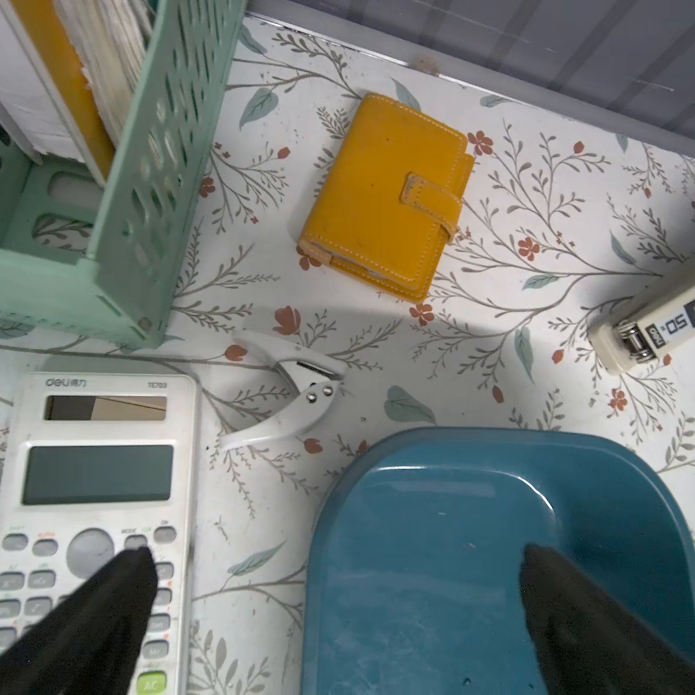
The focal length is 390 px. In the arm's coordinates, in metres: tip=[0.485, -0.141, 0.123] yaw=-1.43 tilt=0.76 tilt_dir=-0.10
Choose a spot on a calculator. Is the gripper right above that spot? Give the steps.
Calculator: at (102, 435)
Going straight down, the gripper lands at: (286, 512)
Gap right in the picture ≈ -0.084 m
Gap up in the picture ≈ 0.034 m
Picture right, in the arm's axes = (cos(yaw), sin(yaw)) = (cos(-1.43), sin(-1.43)) = (0.140, -0.990)
Picture up, in the arm's axes = (-sin(yaw), cos(yaw)) = (0.990, 0.140)
Move = gap right · picture right + gap up · picture up = -0.084 · (0.140, -0.990) + 0.034 · (0.990, 0.140) = (0.022, 0.088) m
New position = tip + move = (0.485, -0.141) + (0.022, 0.088) = (0.507, -0.053) m
Distance to move = √(0.022² + 0.088²) = 0.091 m
Lined up (within 0.02 m)? 0.091 ≥ 0.02, so no
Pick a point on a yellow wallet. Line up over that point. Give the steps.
Yellow wallet: at (380, 225)
Going straight down, the gripper lands at: (286, 512)
Gap right in the picture ≈ 0.045 m
Gap up in the picture ≈ 0.140 m
Picture right, in the arm's axes = (cos(yaw), sin(yaw)) = (cos(-1.43), sin(-1.43)) = (0.140, -0.990)
Picture up, in the arm's axes = (-sin(yaw), cos(yaw)) = (0.990, 0.140)
Move = gap right · picture right + gap up · picture up = 0.045 · (0.140, -0.990) + 0.140 · (0.990, 0.140) = (0.145, -0.025) m
New position = tip + move = (0.485, -0.141) + (0.145, -0.025) = (0.630, -0.166) m
Distance to move = √(0.145² + (-0.025)²) = 0.147 m
Lined up to begin with (within 0.02 m)? 0.147 ≥ 0.02, so no
